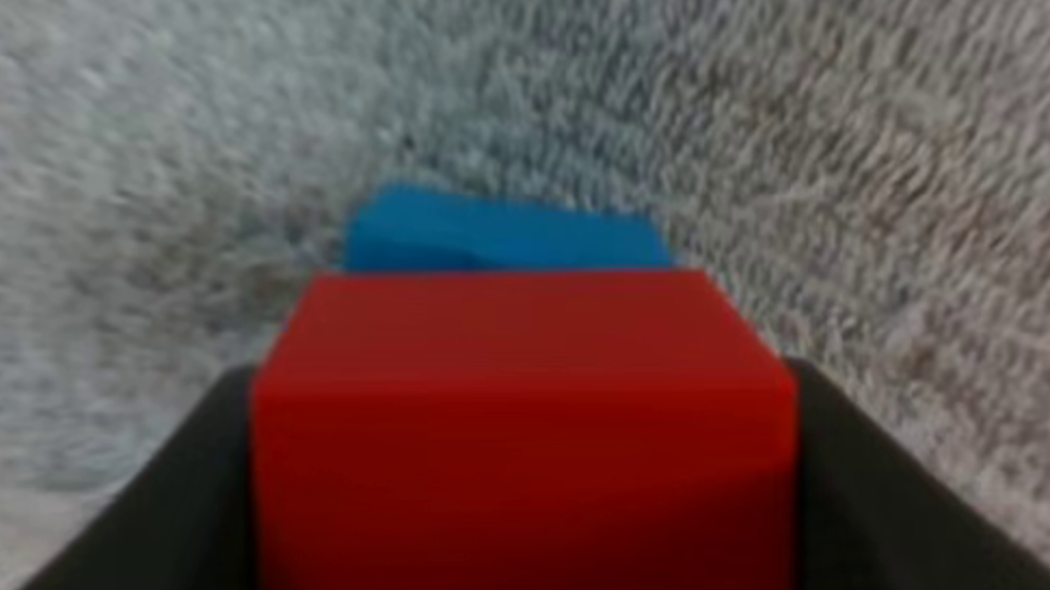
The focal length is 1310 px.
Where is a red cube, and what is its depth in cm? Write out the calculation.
Location: (526, 474)
Endpoints: (253, 474), (791, 474)
Size in pixels = 791 − 253 = 538 px
Real size ≈ 4.3 cm
Distance from the camera = focal length × real size / size in pixels = 1310 × 4.3 / 538 = 10.5 cm
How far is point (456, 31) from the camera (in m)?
0.19
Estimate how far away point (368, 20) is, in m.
0.19
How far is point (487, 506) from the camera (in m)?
0.10
